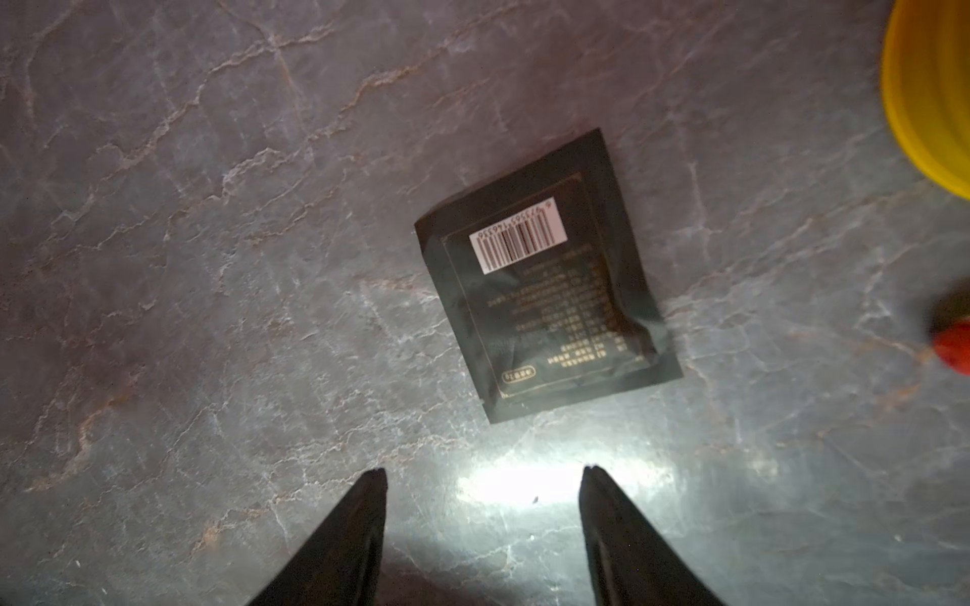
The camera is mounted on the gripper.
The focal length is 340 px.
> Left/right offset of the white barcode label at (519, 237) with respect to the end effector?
0.6 in right
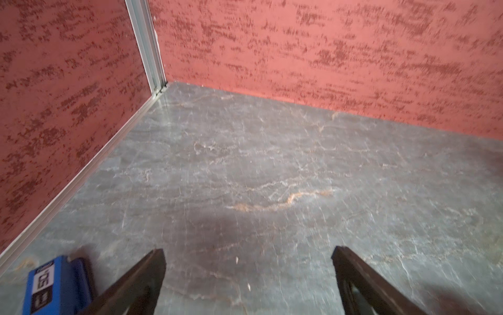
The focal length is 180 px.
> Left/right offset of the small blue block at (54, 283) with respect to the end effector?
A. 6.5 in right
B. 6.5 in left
B
